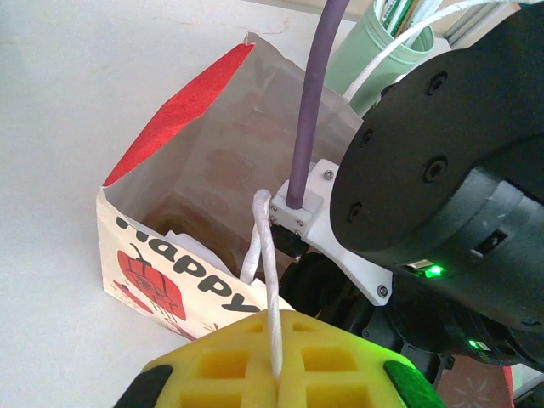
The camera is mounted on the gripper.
Is the surface at <371, 38> or the surface at <468, 283> the nearer one? -> The closer one is the surface at <468, 283>.
What distance is the surface at <66, 146> from the camera at, in metres? -> About 0.367 meters from the camera.
Kindly provide the distance between the surface at <66, 146> and the surface at <193, 47>. Use metres. -> That's roughly 0.234 meters.
What's the camera depth reading for the surface at <531, 270>, in metres? -> Somewhere near 0.074 meters.
Under 1 meter from the camera, the surface at <193, 47>? -> yes
